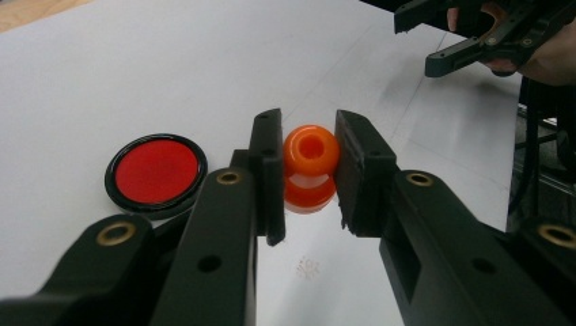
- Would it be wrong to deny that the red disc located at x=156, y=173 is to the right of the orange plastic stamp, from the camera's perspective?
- no
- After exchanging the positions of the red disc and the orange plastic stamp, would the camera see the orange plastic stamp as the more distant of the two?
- yes
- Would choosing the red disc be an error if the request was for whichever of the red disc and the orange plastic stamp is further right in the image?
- yes
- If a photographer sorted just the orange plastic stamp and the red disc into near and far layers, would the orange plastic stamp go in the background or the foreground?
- the foreground
